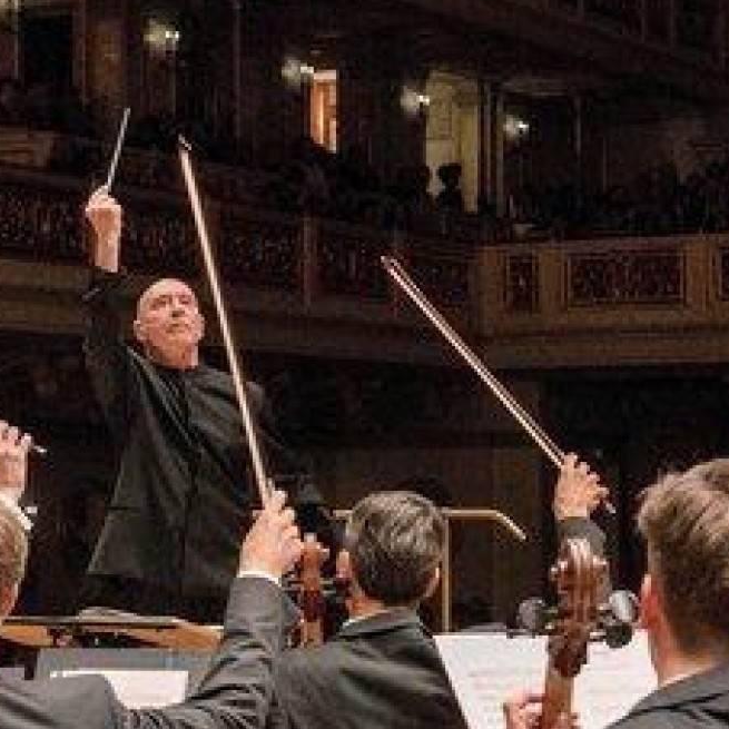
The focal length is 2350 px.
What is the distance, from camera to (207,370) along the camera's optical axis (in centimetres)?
745

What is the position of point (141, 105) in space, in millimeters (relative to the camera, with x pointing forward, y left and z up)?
(20905, 1978, 2305)

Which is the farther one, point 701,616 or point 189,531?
point 189,531

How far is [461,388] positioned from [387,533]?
18.0 metres

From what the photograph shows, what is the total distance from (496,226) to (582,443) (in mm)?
2568

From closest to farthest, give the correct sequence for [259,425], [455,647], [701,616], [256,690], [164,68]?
[701,616], [256,690], [455,647], [259,425], [164,68]

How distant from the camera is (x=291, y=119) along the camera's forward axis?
23.2 meters

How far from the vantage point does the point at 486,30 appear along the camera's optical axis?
73.4 feet

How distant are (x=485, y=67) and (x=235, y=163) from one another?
5.69 meters

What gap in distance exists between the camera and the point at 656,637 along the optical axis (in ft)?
9.91

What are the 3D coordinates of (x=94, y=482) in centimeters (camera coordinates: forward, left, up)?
(1987, 229, -100)

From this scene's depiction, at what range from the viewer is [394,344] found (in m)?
20.1

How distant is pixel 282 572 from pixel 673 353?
17168mm

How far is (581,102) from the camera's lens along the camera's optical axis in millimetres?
27163

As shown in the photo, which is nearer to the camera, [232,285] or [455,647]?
[455,647]

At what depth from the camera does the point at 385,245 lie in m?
20.0

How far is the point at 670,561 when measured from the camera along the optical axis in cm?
300

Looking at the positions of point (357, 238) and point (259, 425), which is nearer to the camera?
point (259, 425)

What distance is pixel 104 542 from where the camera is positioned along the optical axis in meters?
7.25

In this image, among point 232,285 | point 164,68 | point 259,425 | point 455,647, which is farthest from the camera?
point 164,68

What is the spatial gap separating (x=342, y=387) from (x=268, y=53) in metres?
3.67

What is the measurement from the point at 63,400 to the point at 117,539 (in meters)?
12.2

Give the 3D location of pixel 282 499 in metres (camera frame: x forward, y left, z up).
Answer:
(4.14, 0.15, -0.24)
